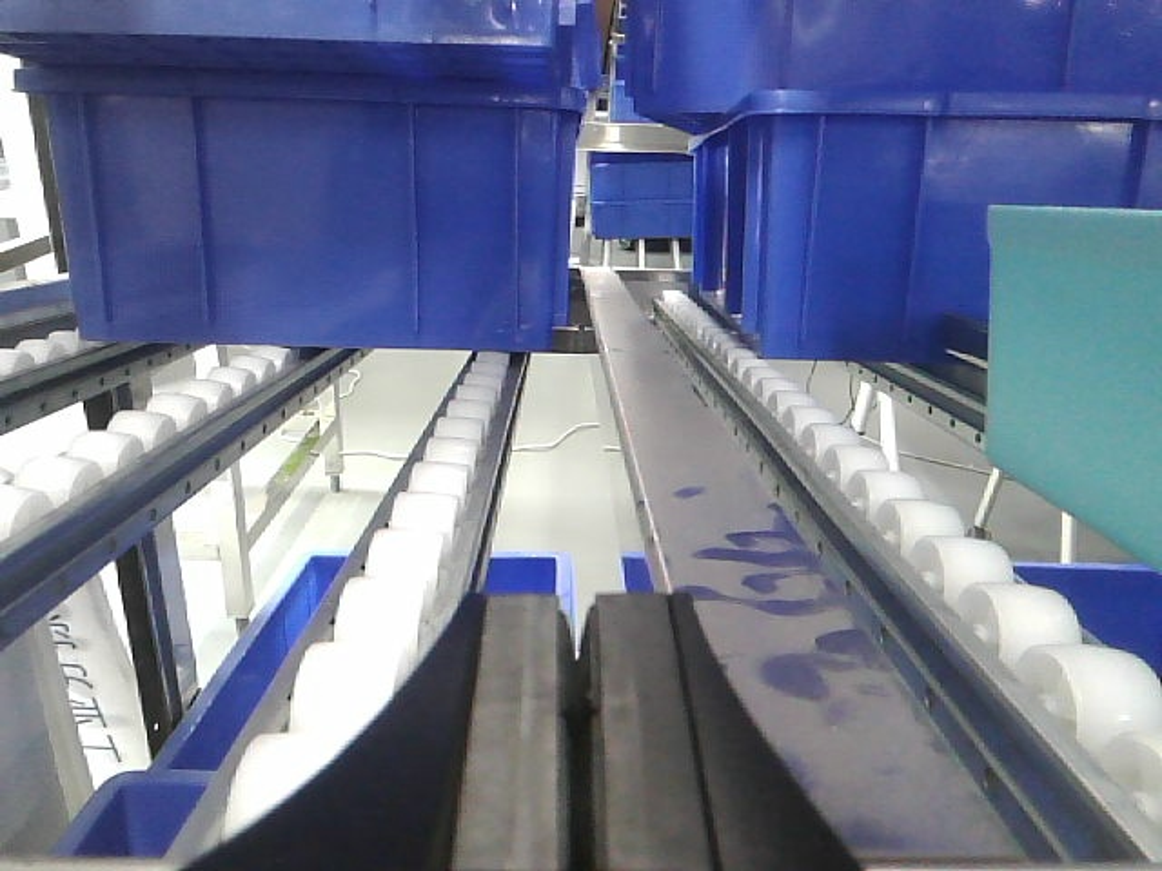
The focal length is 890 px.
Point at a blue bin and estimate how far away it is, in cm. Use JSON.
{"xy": [854, 236], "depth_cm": 58.0}
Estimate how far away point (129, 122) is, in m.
0.554
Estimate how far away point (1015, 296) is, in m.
0.347
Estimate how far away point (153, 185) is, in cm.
56.8
